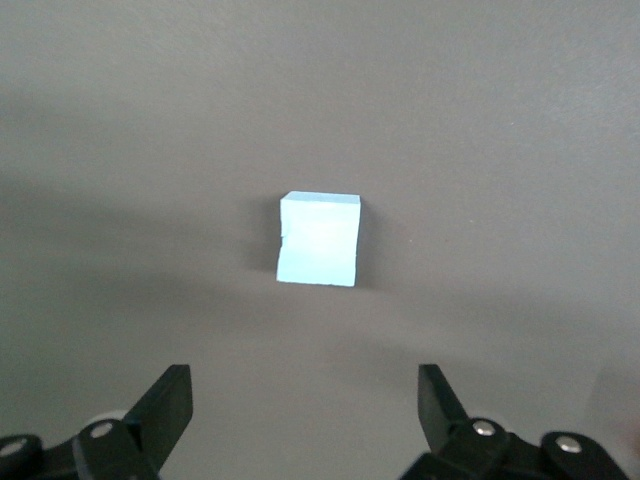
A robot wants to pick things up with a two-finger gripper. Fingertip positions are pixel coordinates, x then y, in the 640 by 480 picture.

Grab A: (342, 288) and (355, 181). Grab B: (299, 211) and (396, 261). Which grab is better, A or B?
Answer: A

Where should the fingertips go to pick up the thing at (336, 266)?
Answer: [[272, 231], [367, 238]]

